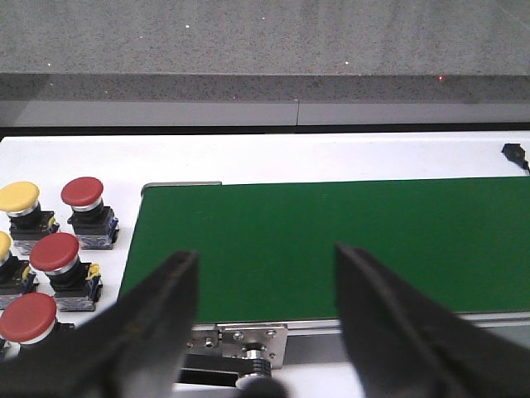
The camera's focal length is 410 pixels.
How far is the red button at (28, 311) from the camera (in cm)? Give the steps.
Real size ≈ 3.5 cm
Edge pixels: (28, 293), (28, 340)
Size in the image = 340 − 293 = 47 px
Depth = focal length × real size / size in the image = 410 × 3.5 / 47 = 30.5 cm
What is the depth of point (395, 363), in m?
0.080
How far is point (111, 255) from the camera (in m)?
0.425
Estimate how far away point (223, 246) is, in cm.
35.1
